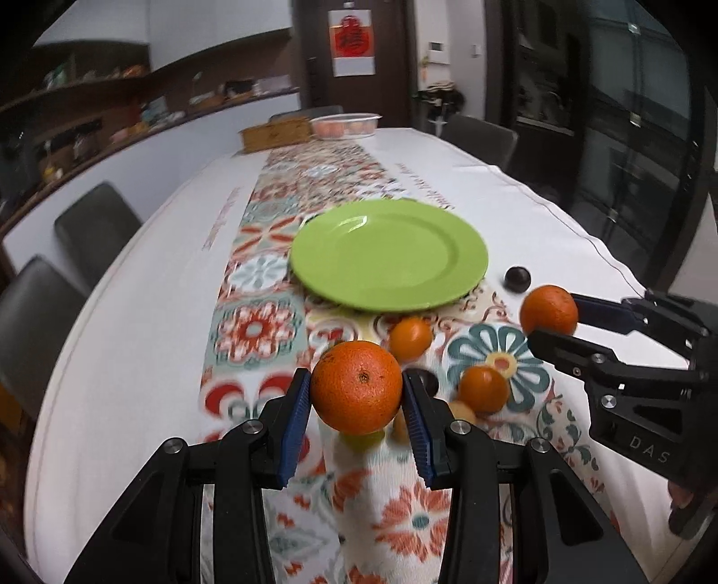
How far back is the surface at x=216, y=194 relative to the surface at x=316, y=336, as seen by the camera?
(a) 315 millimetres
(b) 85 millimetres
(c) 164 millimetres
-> (a)
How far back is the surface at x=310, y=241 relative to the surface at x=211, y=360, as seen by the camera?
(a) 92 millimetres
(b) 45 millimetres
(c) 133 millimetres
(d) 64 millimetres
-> (a)
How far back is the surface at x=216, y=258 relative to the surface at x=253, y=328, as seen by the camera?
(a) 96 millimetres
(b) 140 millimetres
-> (a)
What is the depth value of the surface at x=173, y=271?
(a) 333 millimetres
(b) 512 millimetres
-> (a)
